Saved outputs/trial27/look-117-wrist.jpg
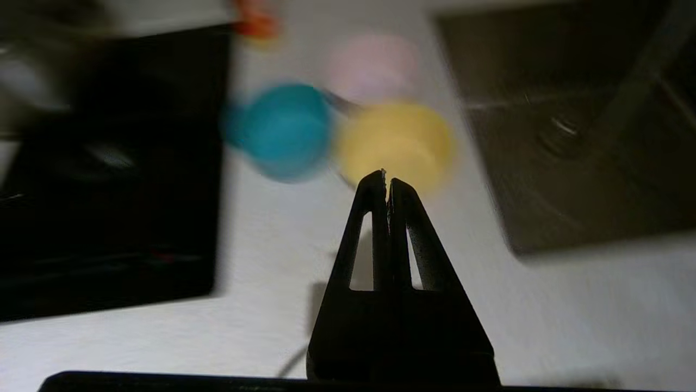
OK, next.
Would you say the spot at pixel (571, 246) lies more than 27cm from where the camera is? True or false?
True
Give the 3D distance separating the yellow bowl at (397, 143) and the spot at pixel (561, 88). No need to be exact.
25cm
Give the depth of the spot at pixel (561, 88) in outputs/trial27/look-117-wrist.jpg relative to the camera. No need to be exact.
47cm
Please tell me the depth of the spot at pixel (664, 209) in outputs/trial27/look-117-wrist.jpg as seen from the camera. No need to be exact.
34cm
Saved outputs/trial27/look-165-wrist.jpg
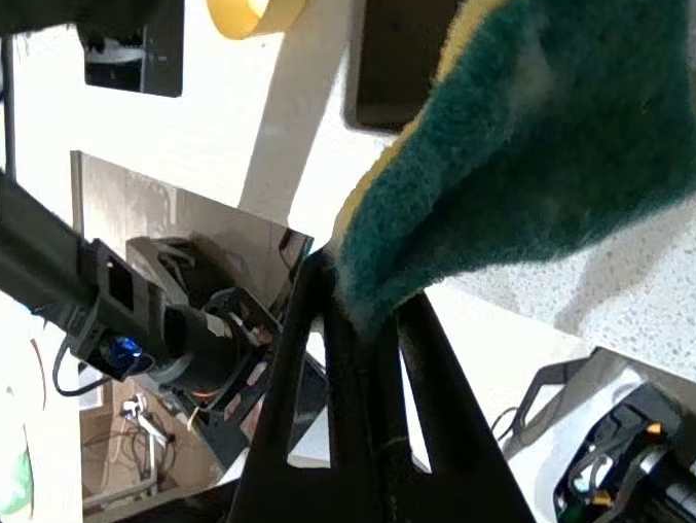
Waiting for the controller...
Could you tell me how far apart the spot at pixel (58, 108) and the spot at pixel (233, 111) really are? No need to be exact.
54cm
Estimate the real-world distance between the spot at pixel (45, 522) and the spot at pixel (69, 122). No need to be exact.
100cm
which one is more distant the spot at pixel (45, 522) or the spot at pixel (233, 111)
The spot at pixel (45, 522)
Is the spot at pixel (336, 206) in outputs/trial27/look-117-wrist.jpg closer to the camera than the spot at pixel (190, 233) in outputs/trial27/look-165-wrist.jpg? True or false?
True
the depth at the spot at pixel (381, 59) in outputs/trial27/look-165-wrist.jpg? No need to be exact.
56cm
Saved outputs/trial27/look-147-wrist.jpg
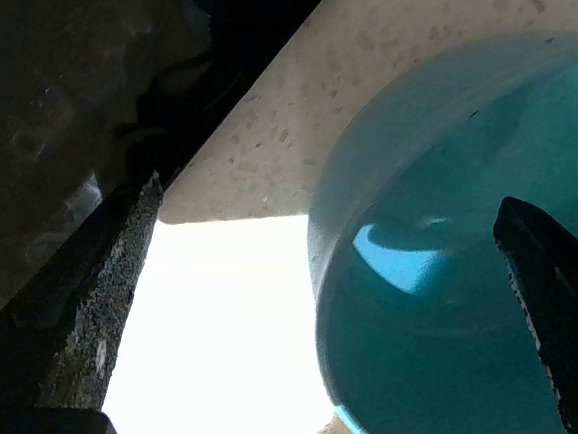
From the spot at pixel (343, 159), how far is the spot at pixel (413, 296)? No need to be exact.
6cm
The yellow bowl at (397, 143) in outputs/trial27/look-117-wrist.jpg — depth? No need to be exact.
42cm
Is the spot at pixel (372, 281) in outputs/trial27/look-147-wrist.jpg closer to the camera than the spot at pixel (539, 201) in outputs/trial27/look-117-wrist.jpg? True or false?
True
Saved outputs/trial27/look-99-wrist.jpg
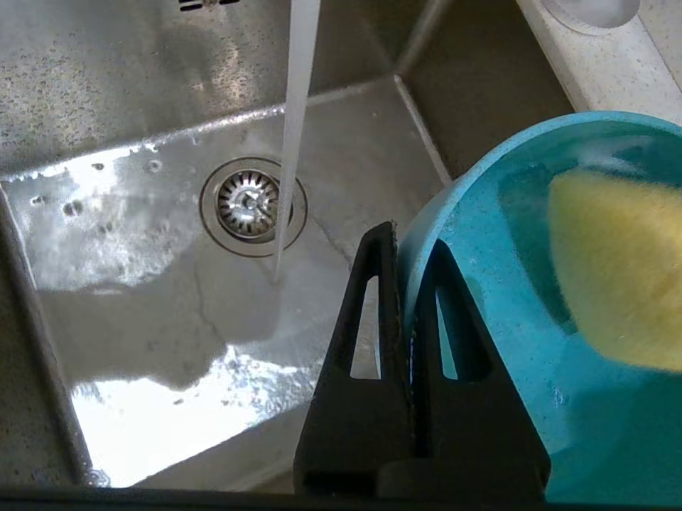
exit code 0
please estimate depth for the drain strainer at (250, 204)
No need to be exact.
52cm
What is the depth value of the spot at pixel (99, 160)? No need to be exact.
50cm
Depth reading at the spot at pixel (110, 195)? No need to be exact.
49cm
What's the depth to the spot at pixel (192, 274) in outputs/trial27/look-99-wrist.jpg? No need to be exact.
49cm
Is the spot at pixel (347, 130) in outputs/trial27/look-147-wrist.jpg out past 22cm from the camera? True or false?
False
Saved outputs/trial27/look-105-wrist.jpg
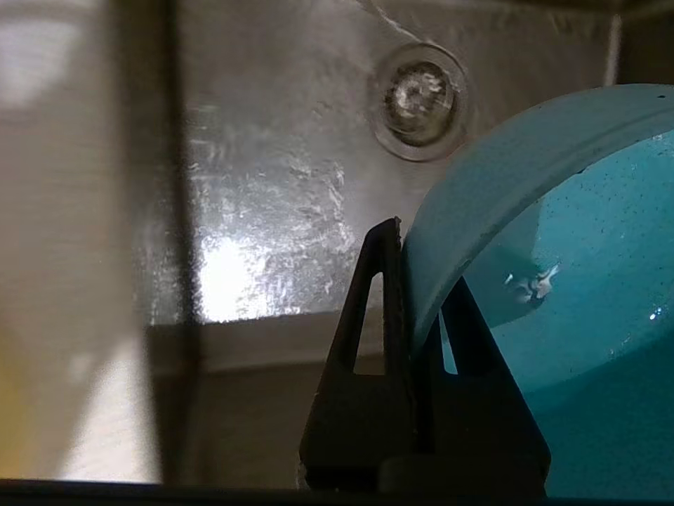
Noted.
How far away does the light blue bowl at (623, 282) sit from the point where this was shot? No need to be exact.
16cm
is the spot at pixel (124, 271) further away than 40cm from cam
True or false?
False
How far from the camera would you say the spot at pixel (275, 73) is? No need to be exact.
44cm
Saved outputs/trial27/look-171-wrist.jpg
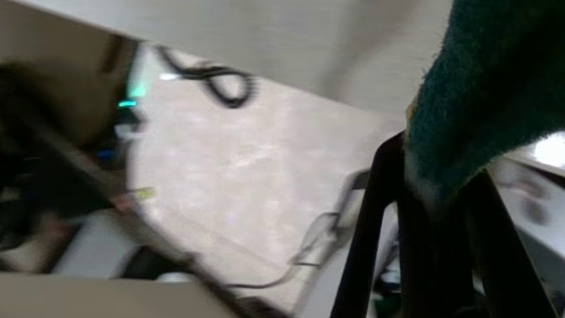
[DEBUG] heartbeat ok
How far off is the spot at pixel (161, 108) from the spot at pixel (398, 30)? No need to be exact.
153cm
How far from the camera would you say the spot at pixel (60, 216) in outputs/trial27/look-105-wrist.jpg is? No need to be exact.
23cm
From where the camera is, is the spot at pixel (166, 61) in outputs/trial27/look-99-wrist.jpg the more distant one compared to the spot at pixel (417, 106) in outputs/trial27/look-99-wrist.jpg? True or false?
False
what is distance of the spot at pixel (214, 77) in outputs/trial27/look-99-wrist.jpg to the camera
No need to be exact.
47cm
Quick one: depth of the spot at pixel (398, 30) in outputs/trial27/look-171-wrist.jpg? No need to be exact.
28cm
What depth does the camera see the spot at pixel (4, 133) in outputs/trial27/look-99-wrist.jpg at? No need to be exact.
43cm
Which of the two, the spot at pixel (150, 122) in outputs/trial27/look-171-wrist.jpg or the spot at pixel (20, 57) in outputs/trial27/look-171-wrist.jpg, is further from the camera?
The spot at pixel (20, 57) in outputs/trial27/look-171-wrist.jpg
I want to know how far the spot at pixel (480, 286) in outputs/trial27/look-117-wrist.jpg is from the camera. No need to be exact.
33cm
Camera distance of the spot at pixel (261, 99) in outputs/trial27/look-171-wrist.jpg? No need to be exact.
151cm
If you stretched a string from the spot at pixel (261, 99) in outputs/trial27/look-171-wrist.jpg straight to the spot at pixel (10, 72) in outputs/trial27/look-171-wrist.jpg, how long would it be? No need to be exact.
113cm
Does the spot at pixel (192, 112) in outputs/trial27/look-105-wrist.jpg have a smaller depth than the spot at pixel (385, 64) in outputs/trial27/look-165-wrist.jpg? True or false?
True
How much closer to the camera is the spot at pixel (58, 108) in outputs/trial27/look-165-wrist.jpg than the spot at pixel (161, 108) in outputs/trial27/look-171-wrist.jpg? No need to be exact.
71cm
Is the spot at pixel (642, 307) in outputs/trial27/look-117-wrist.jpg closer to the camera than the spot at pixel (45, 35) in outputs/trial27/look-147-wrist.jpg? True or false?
False
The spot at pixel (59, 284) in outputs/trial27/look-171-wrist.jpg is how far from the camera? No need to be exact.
37cm
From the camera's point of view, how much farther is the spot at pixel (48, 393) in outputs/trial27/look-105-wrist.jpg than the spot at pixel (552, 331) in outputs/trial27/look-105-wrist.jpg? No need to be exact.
7cm
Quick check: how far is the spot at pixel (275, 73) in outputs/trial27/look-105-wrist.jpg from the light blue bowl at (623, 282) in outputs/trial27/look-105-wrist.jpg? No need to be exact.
37cm
